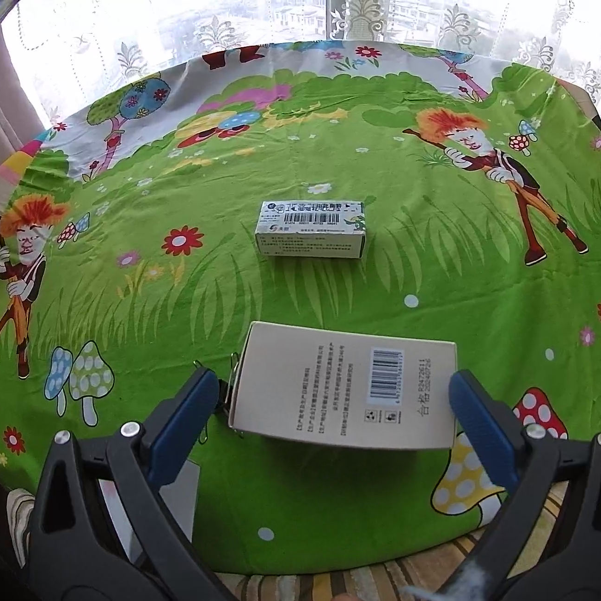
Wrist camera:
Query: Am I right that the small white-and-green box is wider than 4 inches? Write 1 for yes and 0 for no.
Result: 0
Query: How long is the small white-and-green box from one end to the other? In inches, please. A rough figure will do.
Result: Probably 3 inches.
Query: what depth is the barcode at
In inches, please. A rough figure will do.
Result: I'd estimate 5 inches.
